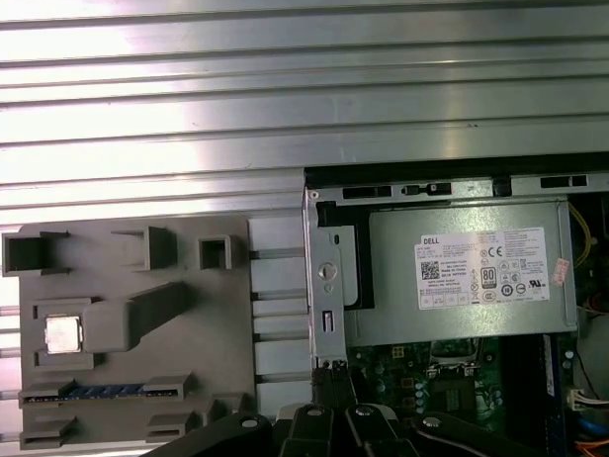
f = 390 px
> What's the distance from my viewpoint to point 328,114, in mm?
388 millimetres
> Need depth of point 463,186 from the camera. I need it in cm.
21.5 centimetres
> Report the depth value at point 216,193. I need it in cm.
38.3 centimetres
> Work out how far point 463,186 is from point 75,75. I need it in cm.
38.1 centimetres
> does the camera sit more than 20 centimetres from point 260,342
Yep
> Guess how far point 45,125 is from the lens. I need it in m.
0.385 metres
